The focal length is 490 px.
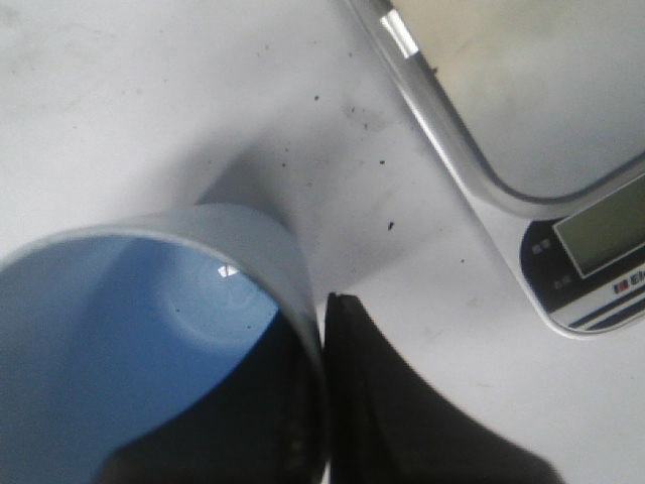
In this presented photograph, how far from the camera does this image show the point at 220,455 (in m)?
0.058

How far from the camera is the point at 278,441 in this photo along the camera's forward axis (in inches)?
2.45

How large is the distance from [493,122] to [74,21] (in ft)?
0.432

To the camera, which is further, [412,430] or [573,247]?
[573,247]

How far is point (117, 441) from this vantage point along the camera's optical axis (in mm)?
132

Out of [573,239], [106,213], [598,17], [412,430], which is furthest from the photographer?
[106,213]

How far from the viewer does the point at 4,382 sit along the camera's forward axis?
0.114 metres

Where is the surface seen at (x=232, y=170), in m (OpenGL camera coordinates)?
(-0.031, 0.017, -0.169)

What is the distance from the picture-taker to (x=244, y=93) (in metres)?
0.162

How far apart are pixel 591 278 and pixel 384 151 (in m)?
0.076

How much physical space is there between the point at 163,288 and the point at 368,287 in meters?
0.074

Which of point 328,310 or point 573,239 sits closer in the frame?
point 328,310

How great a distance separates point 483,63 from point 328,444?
0.308 ft

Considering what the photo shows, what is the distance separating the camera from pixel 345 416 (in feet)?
0.278

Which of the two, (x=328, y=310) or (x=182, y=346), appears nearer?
(x=328, y=310)

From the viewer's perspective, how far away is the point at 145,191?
0.172 m

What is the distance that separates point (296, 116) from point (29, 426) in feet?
0.369

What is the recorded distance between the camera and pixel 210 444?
0.200 feet

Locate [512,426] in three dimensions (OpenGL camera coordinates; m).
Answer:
(0.073, -0.080, -0.193)

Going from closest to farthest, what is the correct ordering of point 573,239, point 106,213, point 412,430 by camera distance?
point 412,430, point 573,239, point 106,213

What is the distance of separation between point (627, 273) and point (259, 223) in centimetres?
11.8

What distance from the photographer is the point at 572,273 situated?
6.12 inches

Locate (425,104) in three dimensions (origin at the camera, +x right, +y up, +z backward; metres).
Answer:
(0.027, 0.030, -0.129)
